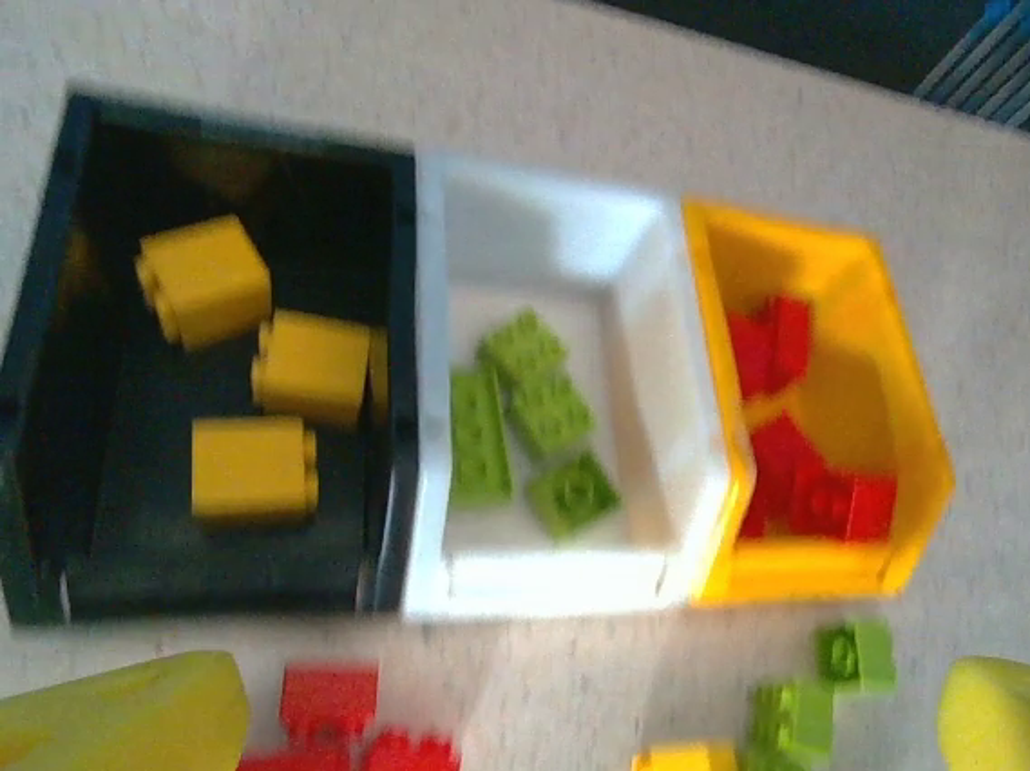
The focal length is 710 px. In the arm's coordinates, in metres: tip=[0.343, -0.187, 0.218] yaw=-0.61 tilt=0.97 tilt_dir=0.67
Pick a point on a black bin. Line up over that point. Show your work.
Black bin: pixel (109, 471)
Where the gripper would land: (393, 735)
Offset right in the picture ≈ -0.115 m
Offset up in the picture ≈ 0.093 m
Picture right, in the arm's axes = (cos(yaw), sin(yaw)) = (cos(-0.61), sin(-0.61)) = (0.820, -0.573)
Picture up, in the arm's axes = (-sin(yaw), cos(yaw)) = (0.573, 0.820)
Move = offset right × picture right + offset up × picture up = -0.115 × (0.820, -0.573) + 0.093 × (0.573, 0.820) = (-0.041, 0.142) m
Target = tip + move = (0.343, -0.187) + (-0.041, 0.142) = (0.302, -0.045) m
Length of the move = √((-0.041)² + 0.142²) = 0.148 m
Lined up before moving (within 0.02 m)? 0.148 ≥ 0.02, so no
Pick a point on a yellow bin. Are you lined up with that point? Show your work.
Yellow bin: pixel (906, 417)
Where the gripper would land: (393, 735)
Offset right in the picture ≈ 0.219 m
Offset up in the picture ≈ 0.144 m
Picture right, in the arm's axes = (cos(yaw), sin(yaw)) = (cos(-0.61), sin(-0.61)) = (0.820, -0.573)
Picture up, in the arm's axes = (-sin(yaw), cos(yaw)) = (0.573, 0.820)
Move = offset right × picture right + offset up × picture up = 0.219 × (0.820, -0.573) + 0.144 × (0.573, 0.820) = (0.262, -0.007) m
Target = tip + move = (0.343, -0.187) + (0.262, -0.007) = (0.605, -0.194) m
Length of the move = √(0.262² + (-0.007)²) = 0.262 m
Lined up (within 0.02 m)? 0.262 ≥ 0.02, so no
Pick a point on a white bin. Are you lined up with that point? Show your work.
White bin: pixel (543, 580)
Where the gripper would land: (393, 735)
Offset right in the picture ≈ 0.050 m
Offset up in the picture ≈ 0.058 m
Picture right, in the arm's axes = (cos(yaw), sin(yaw)) = (cos(-0.61), sin(-0.61)) = (0.820, -0.573)
Picture up, in the arm's axes = (-sin(yaw), cos(yaw)) = (0.573, 0.820)
Move = offset right × picture right + offset up × picture up = 0.050 × (0.820, -0.573) + 0.058 × (0.573, 0.820) = (0.074, 0.019) m
Target = tip + move = (0.343, -0.187) + (0.074, 0.019) = (0.417, -0.168) m
Length of the move = √(0.074² + 0.019²) = 0.076 m
Lined up (within 0.02 m)? 0.076 ≥ 0.02, so no
